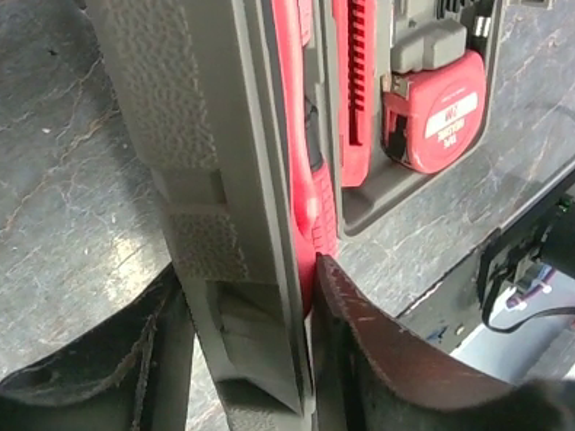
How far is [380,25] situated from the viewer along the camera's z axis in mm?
222

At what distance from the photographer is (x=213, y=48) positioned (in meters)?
0.084

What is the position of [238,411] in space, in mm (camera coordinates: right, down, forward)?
(-12, 48, 140)

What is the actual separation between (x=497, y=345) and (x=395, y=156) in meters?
0.414

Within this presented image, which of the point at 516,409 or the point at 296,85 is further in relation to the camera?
the point at 296,85

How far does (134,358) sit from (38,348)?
0.494 feet

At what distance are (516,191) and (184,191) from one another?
0.418 meters

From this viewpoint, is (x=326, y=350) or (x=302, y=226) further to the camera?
(x=302, y=226)

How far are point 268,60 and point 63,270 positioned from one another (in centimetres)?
14.5

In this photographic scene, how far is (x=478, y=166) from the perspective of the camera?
0.400 m

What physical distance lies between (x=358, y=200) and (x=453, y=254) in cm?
18.8

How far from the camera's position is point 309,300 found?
0.110 meters

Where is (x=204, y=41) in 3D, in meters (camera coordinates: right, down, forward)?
(-0.012, -0.026, 0.083)

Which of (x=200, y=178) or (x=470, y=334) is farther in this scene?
(x=470, y=334)

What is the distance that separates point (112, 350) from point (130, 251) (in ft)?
0.460

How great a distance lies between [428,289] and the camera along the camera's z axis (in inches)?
17.31

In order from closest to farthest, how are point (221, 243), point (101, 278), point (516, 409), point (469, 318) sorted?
point (516, 409) < point (221, 243) < point (101, 278) < point (469, 318)

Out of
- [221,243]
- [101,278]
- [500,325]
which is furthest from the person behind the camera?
[500,325]

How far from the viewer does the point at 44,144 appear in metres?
0.176

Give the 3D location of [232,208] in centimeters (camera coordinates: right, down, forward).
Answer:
(-1.0, -0.1, 10.3)

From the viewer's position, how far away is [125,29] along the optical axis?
8.5 cm

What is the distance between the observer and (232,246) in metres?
0.109

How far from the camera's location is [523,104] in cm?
40.4
